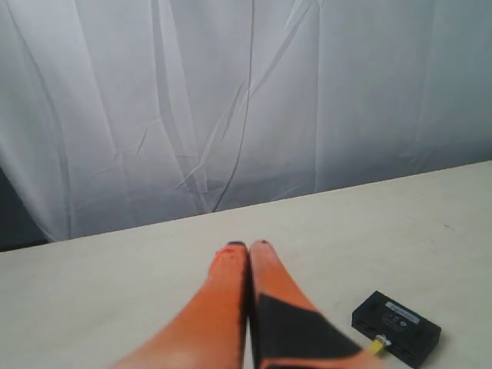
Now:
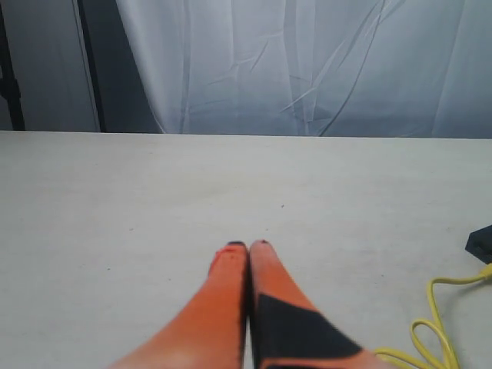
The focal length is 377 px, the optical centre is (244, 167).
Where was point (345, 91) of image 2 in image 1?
[232, 160]
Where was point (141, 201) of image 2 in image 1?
[27, 347]
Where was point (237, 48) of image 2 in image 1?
[116, 138]
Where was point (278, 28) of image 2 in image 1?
[155, 115]
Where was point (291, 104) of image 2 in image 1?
[183, 181]
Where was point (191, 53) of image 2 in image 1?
[66, 151]
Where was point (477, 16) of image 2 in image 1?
[330, 82]
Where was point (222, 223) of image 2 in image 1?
[122, 355]
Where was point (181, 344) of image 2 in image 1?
on the gripper
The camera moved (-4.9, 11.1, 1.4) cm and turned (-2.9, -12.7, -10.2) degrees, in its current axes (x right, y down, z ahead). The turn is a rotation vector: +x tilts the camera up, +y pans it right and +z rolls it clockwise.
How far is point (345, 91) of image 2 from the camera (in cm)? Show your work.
Match in image 1: (232, 160)
Lens distortion: small
Without the rotation = (232, 160) rotated by (2.9, 12.7, 10.2) degrees = (319, 146)
Shift in y = 146 − 91 = 55 px
Pixels from centre = 146 − 167 = -21 px
Depth = (focal length × move down − pixels from centre × move ahead) ÷ shift = (377 × 11.1 − (-21) × 1.4) ÷ 55 = (4184.7 − (-29.4)) ÷ 55 = 4214.1 ÷ 55 = 76.6 cm
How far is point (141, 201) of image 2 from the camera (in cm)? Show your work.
Match in image 1: (27, 347)
Lens distortion: small
Without the rotation = (27, 347) rotated by (2.9, 12.7, 10.2) degrees = (107, 279)
Shift in y = 279 − 201 = 78 px
Pixels from centre = 279 − 167 = 112 px
Depth = (focal length × move down − pixels from centre × move ahead) ÷ shift = (377 × 11.1 − 112 × 1.4) ÷ 78 = (4184.7 − 156.8) ÷ 78 = 4027.9 ÷ 78 = 51.6 cm
